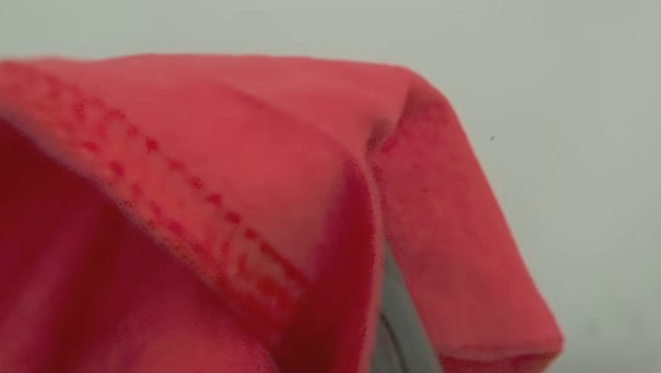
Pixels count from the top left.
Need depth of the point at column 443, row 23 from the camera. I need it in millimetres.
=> 531 millimetres or so.
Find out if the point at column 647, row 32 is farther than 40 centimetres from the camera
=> yes
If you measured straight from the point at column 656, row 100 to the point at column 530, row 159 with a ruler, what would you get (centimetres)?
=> I get 14.9 centimetres.
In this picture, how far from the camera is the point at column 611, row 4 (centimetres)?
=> Roughly 55.3 centimetres.
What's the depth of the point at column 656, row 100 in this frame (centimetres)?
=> The camera is 61.9 centimetres from the point at column 656, row 100.
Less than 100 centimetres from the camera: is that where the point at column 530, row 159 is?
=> yes
